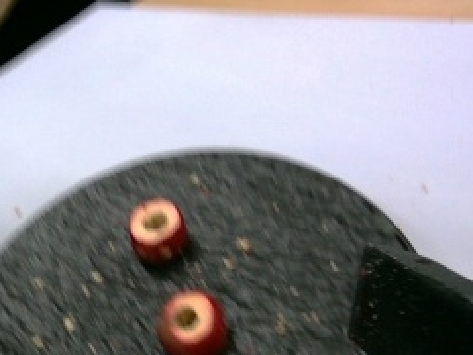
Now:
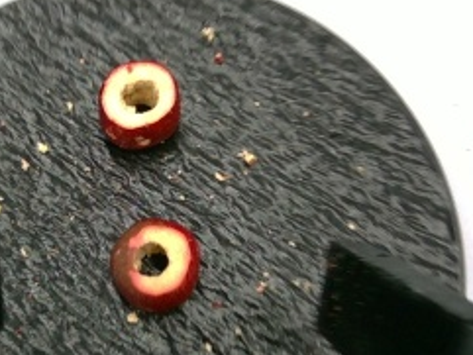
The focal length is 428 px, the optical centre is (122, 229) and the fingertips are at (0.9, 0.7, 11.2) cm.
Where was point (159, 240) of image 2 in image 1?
[187, 302]
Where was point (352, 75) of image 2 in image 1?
[298, 176]
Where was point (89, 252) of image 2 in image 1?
[142, 338]
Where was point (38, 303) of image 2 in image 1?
out of view
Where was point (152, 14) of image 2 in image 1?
[154, 178]
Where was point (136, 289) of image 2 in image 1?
[178, 341]
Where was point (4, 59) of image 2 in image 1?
[63, 230]
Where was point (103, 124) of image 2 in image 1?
[135, 248]
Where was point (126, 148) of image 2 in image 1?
[157, 263]
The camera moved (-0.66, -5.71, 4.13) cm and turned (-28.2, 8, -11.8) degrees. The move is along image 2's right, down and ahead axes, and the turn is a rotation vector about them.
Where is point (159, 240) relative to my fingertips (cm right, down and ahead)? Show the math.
In image 1: (187, 302)
Lens distortion: small
Corrected for the turn = (187, 302) rotated by (28.2, -8, 11.8) degrees = (133, 93)
Parallax in y = 93 - 240 = -147 px
Pixels from centre = 93 - 229 = -136 px
Depth = (focal length * move down - pixels from centre * move ahead) / parallax = (428 * (-5.71) - (-136) * 4.13) / (-147) = (-2443.88 - (-561.68)) / (-147) = -1882.2 / (-147) = 12.8 cm
Right of the camera = (x - centre x) * depth / focal length = (159 - 122) * 12.8 / 428 = 1.1 cm
Down from the camera = (y - centre y) * depth / focal length = (240 - 229) * 12.8 / 428 = 0.3 cm
From the fingertips = (right, down, depth) - fingertips = (1.1, 0.3, 12.8) - (0.9, 0.7, 11.2) = (0.2, -0.4, 1.6) cm
Between the fingers? no
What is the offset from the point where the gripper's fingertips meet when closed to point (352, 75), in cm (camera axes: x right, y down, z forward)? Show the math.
In image 1: (298, 176)
Lens distortion: small
Corrected for the turn = (298, 176) rotated by (28.2, -8, 11.8) degrees = (287, -22)
Parallax in y = -22 - 75 = -97 px
Pixels from centre = -22 - 229 = -251 px
Depth = (focal length * move down - pixels from centre * move ahead) / parallax = (428 * (-5.71) - (-251) * 4.13) / (-97) = (-2443.88 - (-1036.63)) / (-97) = -1407.25 / (-97) = 14.5 cm
Right of the camera = (x - centre x) * depth / focal length = (352 - 122) * 14.5 / 428 = 7.8 cm
Down from the camera = (y - centre y) * depth / focal length = (75 - 229) * 14.5 / 428 = -5.2 cm
From the fingertips = (right, down, depth) - fingertips = (7.8, -5.2, 14.5) - (0.9, 0.7, 11.2) = (6.9, -5.9, 3.3) cm
Between the fingers? no
